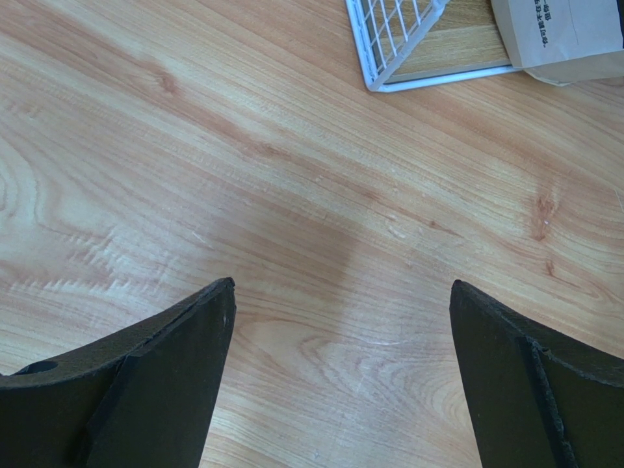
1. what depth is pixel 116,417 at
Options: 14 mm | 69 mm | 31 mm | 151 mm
69 mm
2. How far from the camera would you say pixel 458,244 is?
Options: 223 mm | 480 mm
223 mm
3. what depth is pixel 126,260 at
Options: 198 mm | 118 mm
198 mm
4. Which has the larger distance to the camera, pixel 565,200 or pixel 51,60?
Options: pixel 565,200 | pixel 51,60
pixel 565,200
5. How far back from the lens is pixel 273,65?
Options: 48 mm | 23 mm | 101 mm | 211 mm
211 mm
